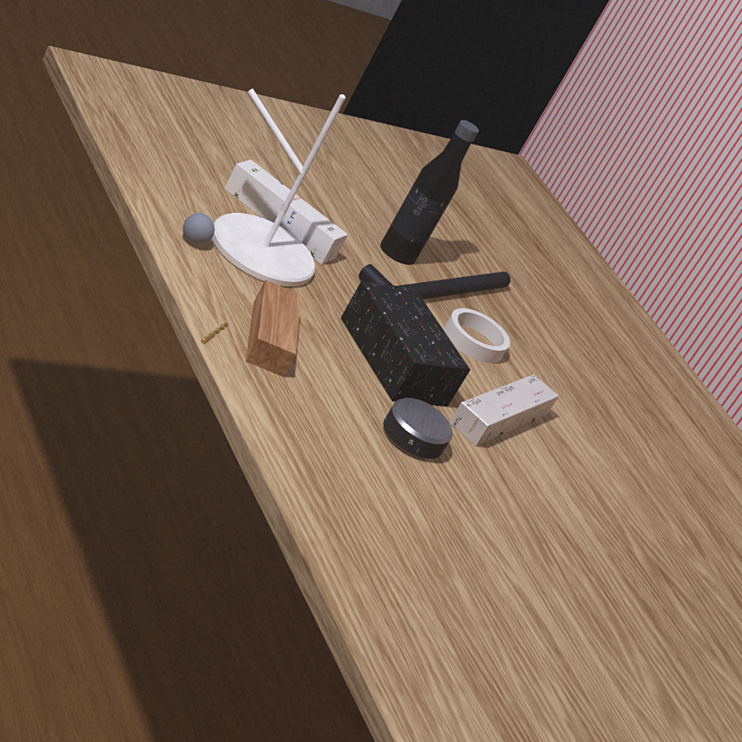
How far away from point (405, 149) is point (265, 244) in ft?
2.001

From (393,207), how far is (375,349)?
492mm

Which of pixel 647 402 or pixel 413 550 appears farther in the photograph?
pixel 647 402

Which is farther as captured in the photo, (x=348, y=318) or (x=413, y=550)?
(x=348, y=318)

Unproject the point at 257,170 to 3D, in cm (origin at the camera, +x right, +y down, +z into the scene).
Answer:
(-16.5, -29.0, 238.9)

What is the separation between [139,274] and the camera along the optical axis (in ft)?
12.853

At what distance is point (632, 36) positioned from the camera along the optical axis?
284.5 cm

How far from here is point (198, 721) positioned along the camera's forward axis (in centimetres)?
284.8

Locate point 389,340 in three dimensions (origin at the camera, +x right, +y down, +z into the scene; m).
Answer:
(0.024, -0.039, 2.159)

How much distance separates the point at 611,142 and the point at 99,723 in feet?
4.316

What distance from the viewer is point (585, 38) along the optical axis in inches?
151.84

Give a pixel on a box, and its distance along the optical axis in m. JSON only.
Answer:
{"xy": [404, 343], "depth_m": 2.138}

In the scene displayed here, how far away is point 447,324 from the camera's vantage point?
2361mm

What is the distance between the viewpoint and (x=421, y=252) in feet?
8.309

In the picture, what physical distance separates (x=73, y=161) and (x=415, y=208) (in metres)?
1.976

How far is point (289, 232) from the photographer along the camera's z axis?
2354 mm

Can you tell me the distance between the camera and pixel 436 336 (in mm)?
2194

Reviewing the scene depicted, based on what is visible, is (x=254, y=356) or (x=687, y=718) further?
(x=254, y=356)
